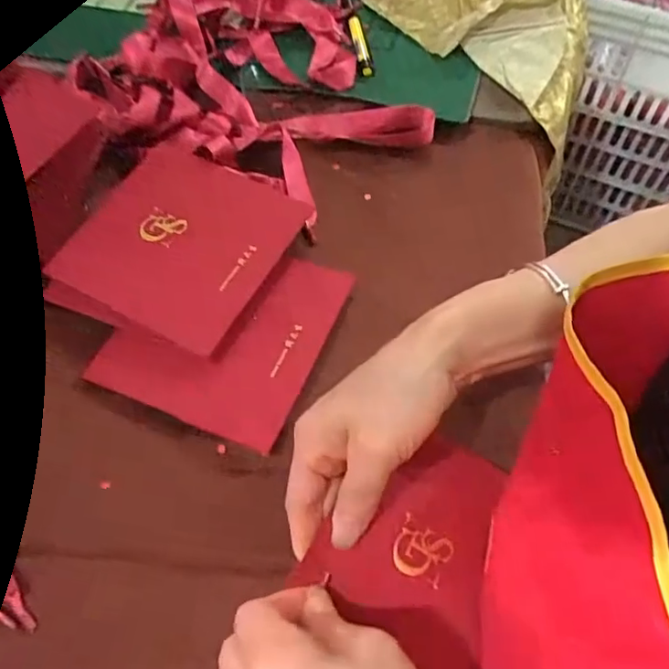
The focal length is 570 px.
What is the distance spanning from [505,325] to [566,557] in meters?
0.112

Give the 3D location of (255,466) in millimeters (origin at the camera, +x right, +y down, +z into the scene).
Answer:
(-48, 81, 349)

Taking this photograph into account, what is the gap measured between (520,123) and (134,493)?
417mm

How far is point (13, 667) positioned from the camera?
297mm

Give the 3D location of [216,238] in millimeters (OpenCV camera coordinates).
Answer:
(-85, -69, 410)

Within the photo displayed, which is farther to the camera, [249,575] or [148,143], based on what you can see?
[148,143]

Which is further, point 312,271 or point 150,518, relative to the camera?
point 312,271

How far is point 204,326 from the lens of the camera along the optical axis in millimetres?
375

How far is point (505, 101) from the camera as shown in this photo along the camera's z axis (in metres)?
0.490

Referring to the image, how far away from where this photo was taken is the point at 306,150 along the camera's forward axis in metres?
0.463

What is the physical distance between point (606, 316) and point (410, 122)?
0.290m

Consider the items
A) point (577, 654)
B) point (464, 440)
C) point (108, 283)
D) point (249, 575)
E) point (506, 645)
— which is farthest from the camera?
point (108, 283)

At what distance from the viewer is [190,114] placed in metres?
0.457

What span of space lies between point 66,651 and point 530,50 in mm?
564

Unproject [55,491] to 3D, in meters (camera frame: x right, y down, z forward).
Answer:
(-0.170, 0.096, 0.348)

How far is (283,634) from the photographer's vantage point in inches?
8.89

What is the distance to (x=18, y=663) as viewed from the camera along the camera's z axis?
29.8 cm

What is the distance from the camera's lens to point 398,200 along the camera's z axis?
1.491 ft

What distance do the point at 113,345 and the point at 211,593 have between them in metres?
0.168

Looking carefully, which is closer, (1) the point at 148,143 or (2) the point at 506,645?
(2) the point at 506,645

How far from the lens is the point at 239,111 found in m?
0.461

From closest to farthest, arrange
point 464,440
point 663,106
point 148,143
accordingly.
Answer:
point 464,440 → point 148,143 → point 663,106

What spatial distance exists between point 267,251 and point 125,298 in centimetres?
10.1
